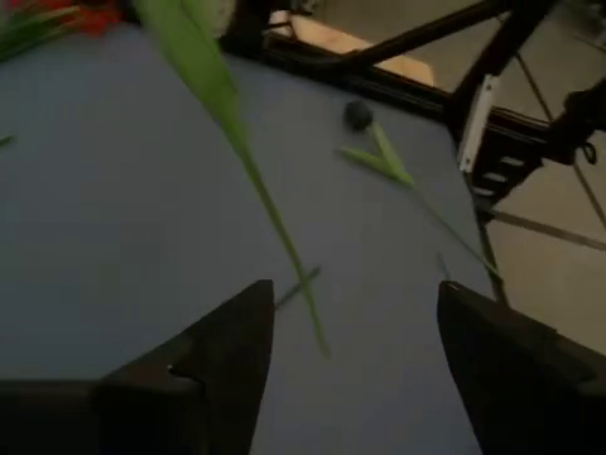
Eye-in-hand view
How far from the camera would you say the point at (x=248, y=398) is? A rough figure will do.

8 centimetres

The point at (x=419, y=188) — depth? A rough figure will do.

57 centimetres

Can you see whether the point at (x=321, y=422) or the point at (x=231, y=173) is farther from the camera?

the point at (x=231, y=173)

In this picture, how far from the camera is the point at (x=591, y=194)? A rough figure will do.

246 centimetres

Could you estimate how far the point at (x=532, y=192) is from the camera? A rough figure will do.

224 centimetres

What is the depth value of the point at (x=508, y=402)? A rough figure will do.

7 centimetres

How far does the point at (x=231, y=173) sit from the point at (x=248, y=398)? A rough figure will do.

41 centimetres

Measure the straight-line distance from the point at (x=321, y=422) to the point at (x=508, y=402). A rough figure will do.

31 centimetres

